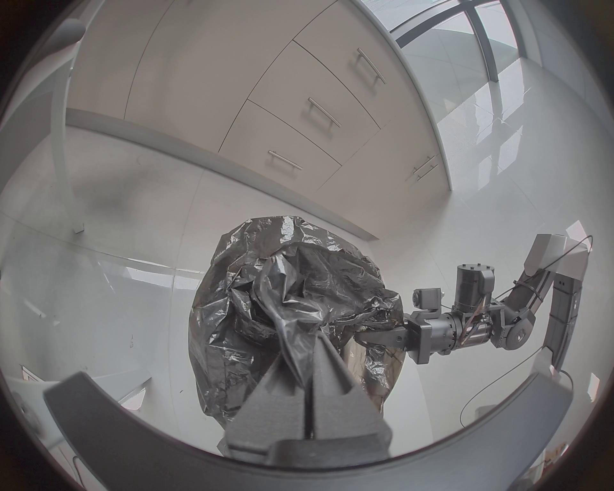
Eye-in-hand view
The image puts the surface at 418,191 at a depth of 88.8 cm.
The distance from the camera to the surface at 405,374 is 73.1 cm.
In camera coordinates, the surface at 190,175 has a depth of 52.0 cm.
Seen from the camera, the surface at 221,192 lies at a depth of 58.7 cm.
